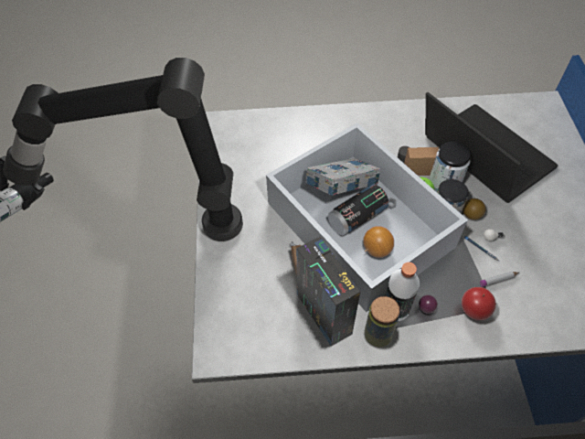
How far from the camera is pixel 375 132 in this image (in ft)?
5.372

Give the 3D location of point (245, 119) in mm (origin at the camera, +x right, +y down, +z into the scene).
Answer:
(-142, -301, 1673)

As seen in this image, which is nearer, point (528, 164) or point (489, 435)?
point (489, 435)

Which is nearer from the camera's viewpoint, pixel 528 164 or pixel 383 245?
pixel 383 245

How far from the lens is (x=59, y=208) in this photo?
2630 mm

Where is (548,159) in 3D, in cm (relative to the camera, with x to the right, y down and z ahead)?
(71.7, -16.7, 155.4)

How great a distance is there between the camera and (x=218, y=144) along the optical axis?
1617 millimetres

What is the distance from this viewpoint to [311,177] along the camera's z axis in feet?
4.595

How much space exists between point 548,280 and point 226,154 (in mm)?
913

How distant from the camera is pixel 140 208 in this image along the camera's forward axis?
8.612ft

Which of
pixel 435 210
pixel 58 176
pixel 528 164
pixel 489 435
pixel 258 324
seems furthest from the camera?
pixel 58 176

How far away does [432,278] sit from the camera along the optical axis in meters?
1.355

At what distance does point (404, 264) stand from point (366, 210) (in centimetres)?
26.6

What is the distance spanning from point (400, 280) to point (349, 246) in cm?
25.6

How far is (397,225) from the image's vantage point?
1442 mm

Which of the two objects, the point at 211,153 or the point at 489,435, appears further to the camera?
the point at 211,153

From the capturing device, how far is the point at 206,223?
1.414 m

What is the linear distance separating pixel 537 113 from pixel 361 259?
2.496 feet

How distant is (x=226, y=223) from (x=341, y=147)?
37.8 centimetres

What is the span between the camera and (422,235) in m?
1.424

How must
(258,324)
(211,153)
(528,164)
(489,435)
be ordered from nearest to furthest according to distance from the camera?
1. (489,435)
2. (211,153)
3. (258,324)
4. (528,164)

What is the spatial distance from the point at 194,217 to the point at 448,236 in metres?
1.533

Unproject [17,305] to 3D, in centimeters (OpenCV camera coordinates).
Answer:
(-115.6, 36.4, 233.9)
